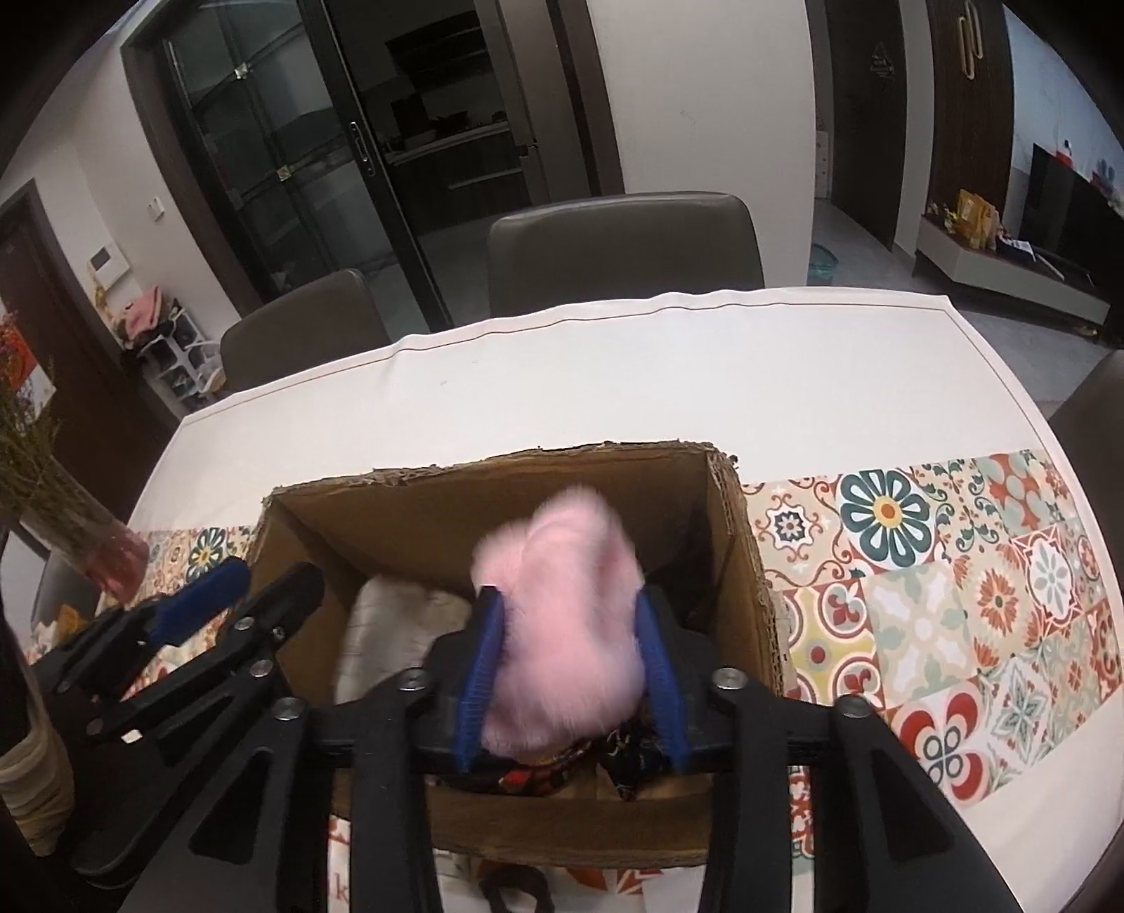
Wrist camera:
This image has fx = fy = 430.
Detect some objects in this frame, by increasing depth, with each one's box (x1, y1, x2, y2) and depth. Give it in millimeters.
- cardboard box: [251, 442, 782, 867], 193 mm
- white cloth: [334, 577, 471, 704], 259 mm
- white cloth: [132, 288, 1124, 913], 383 mm
- dark gray chair: [488, 192, 764, 317], 504 mm
- dark gray chair: [220, 270, 391, 391], 573 mm
- blue trash bin: [807, 243, 839, 286], 1344 mm

